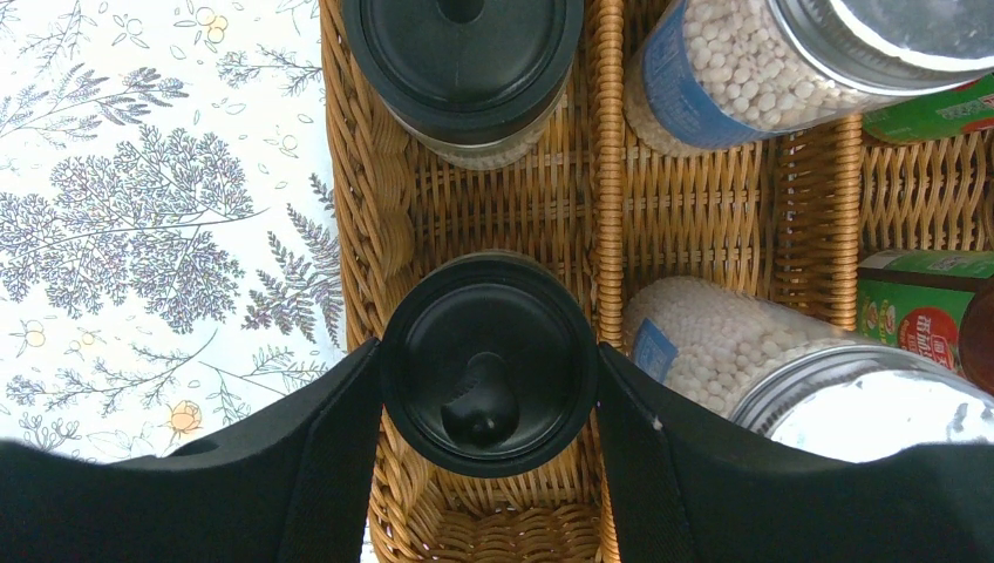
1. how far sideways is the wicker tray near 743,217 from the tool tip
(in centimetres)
That's 11.7 cm right.
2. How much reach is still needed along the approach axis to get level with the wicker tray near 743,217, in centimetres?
9.5 cm or so.
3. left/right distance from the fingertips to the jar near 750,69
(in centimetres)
Close to 5.9 cm right.
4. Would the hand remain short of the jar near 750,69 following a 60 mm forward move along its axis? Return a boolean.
False
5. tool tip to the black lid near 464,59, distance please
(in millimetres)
approx 79 mm
